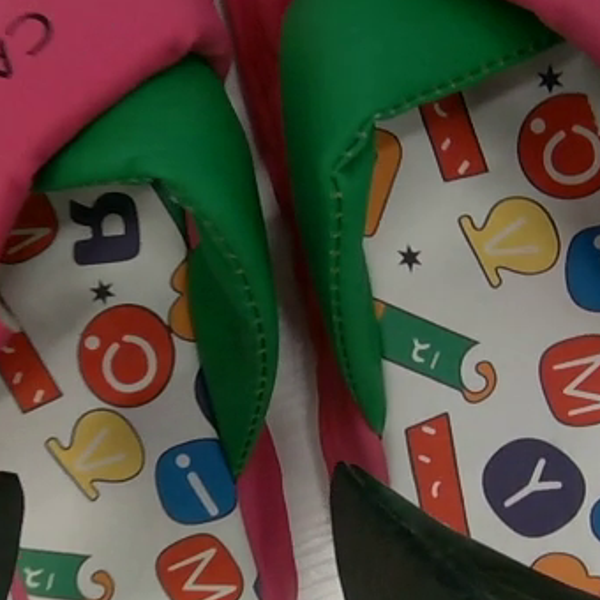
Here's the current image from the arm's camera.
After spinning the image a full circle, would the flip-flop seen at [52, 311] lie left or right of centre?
Left.
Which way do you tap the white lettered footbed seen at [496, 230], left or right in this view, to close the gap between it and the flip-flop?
Left.
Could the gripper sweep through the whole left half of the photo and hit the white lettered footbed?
No.
